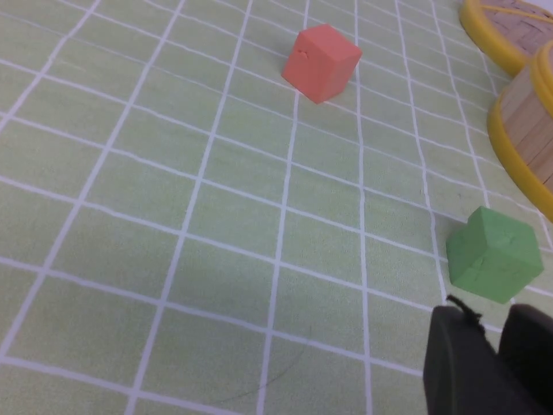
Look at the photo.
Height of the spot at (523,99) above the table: 0.04 meters
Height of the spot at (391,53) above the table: 0.00 meters
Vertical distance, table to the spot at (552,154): 0.04 meters
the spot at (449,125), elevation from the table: 0.00 meters
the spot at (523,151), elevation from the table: 0.02 meters
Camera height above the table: 0.19 meters
